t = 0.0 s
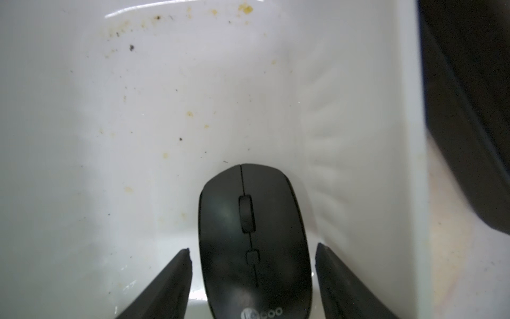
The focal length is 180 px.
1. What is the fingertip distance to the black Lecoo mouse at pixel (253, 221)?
1.8 centimetres
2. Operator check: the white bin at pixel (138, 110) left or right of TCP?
left
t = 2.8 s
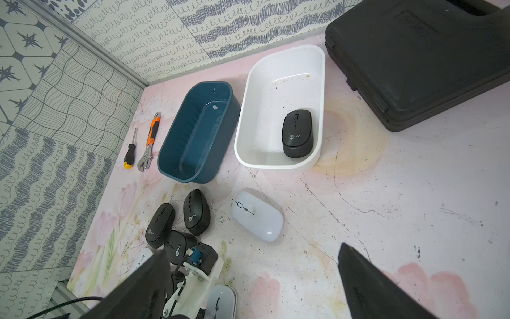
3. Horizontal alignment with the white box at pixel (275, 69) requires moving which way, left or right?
right
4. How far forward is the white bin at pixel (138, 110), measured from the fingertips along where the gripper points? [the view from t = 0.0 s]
4.9 centimetres
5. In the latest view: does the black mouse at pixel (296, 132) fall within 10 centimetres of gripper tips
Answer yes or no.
no
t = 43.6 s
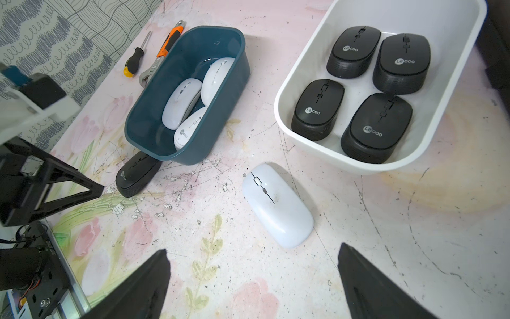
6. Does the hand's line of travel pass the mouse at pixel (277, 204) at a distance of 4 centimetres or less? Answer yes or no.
no
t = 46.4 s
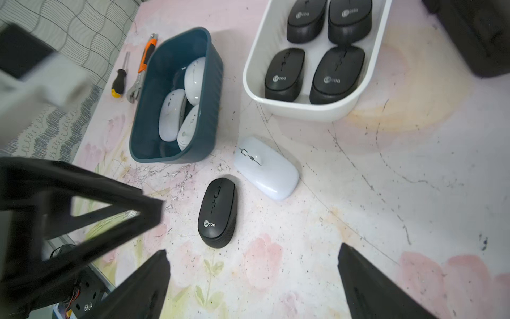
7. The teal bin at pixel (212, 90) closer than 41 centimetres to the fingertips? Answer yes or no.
yes
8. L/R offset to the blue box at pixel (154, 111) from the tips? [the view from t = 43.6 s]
left: 19.5 centimetres
